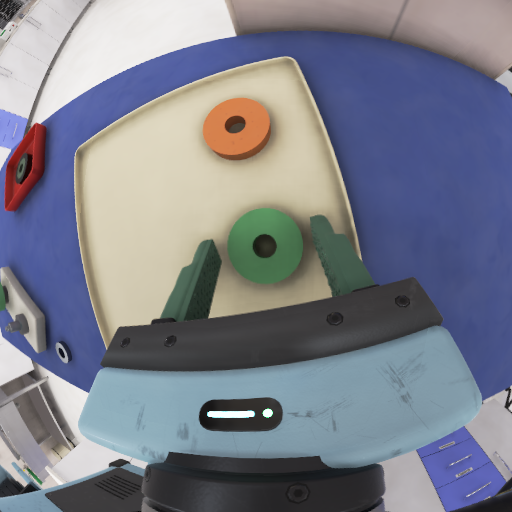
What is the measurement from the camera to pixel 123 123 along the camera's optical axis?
0.574 feet

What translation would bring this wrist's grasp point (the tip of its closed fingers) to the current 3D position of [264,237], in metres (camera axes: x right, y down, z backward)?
(0.001, -0.003, -0.013)

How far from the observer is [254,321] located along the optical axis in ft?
0.21

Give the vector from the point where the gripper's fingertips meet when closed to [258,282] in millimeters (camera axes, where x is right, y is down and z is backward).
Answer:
(-3, 29, -3)

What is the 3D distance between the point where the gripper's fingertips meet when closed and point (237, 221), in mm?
22

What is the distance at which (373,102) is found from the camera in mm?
147

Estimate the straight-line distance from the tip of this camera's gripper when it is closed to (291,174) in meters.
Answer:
0.05

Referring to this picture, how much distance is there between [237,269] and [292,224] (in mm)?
49

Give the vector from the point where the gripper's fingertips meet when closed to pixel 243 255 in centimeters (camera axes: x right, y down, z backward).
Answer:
(-1.4, 1.0, -0.3)

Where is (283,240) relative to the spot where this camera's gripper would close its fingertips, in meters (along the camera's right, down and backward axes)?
(0.013, 0.000, 0.002)

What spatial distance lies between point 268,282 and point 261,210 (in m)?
0.05

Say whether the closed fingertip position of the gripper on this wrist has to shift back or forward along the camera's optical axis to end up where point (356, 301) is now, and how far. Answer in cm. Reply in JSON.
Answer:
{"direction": "back", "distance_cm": 9.3}

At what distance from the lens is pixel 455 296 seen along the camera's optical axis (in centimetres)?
14.6

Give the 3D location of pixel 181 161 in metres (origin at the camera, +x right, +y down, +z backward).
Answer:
(-0.062, -0.079, -0.171)

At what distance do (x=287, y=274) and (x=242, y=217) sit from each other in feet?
0.16

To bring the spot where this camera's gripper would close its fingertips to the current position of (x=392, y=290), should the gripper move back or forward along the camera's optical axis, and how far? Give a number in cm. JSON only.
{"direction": "back", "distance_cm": 9.4}

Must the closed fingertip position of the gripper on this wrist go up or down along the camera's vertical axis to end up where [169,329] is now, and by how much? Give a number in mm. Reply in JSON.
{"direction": "down", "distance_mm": 36}

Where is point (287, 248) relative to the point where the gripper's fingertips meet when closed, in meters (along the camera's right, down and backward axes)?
(0.016, 0.006, 0.002)

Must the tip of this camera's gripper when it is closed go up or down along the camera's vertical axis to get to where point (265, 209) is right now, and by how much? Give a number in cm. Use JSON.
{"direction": "up", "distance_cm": 2.1}

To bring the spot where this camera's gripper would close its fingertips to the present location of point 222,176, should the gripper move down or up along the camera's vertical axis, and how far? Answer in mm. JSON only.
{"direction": "up", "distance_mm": 51}
